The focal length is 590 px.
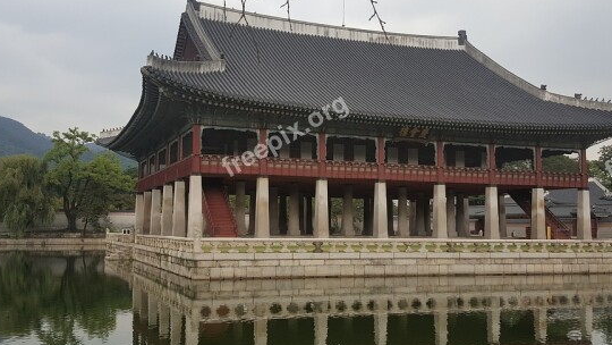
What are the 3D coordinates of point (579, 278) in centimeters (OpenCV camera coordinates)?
(1395, 540, 2993)

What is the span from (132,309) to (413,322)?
988 cm

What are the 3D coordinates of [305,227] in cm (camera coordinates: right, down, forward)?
(-4, 425, 4560)

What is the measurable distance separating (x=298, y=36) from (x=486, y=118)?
15.2m

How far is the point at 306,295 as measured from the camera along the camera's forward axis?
23.0 metres

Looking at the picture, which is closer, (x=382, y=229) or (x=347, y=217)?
(x=382, y=229)

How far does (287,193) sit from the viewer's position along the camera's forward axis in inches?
1699

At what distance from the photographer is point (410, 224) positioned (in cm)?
5056

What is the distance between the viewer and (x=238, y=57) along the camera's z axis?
35.7m

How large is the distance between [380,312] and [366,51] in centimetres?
2794

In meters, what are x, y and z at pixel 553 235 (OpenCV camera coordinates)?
(17.55, 4.45, 41.64)

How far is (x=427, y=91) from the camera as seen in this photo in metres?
39.0

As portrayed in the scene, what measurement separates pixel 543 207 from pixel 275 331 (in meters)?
25.8

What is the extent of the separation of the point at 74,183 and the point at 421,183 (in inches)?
1628

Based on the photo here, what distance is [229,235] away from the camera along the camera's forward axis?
3007 centimetres

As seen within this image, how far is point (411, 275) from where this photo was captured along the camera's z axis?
28237 mm

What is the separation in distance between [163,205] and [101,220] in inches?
1284

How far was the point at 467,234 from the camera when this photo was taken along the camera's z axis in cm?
4331

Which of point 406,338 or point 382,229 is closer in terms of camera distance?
point 406,338

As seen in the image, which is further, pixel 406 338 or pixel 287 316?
pixel 287 316

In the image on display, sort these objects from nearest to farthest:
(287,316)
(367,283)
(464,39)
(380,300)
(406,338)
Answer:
(406,338) < (287,316) < (380,300) < (367,283) < (464,39)

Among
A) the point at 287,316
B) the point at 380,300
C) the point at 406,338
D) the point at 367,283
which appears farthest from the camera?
the point at 367,283

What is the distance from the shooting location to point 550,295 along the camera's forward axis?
24197mm
